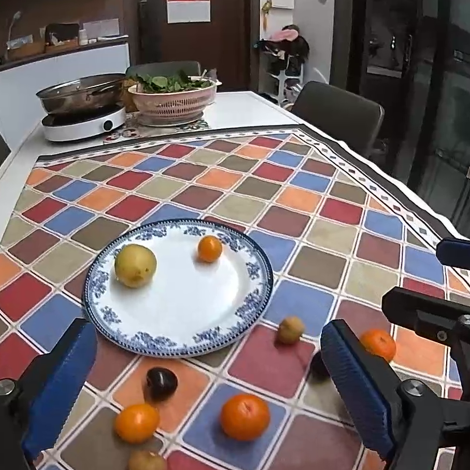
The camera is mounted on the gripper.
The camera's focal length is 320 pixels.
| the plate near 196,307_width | 21.3cm |
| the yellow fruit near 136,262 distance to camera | 33.9cm |
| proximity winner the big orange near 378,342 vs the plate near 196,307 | the big orange |
